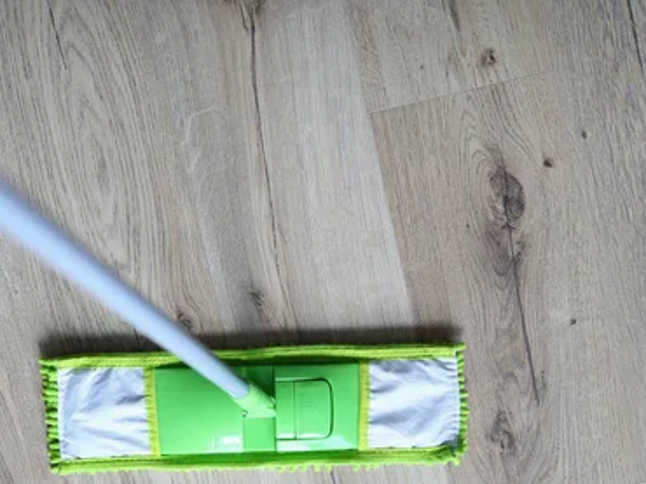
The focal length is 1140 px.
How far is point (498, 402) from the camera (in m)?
1.074
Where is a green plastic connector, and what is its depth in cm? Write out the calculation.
Position in the image: (273, 420)
Opposite edges: (158, 414), (358, 406)
Span in pixels = sqrt((358 - 158)^2 + (414 - 406)^2) = 200 px
Actual span: about 18.3 cm
Distance = focal length * actual span / span in pixels = 1140 * 18.3 / 200 = 104.3 cm
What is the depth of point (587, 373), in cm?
107.7
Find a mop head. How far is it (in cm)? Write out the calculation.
Position in the image: (234, 439)
Opposite edges: (46, 418), (465, 404)
Span in pixels = sqrt((465 - 46)^2 + (418 - 404)^2) = 419 px
Actual span: about 38.6 cm
Distance = focal length * actual span / span in pixels = 1140 * 38.6 / 419 = 105.0 cm
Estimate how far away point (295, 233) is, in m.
1.076
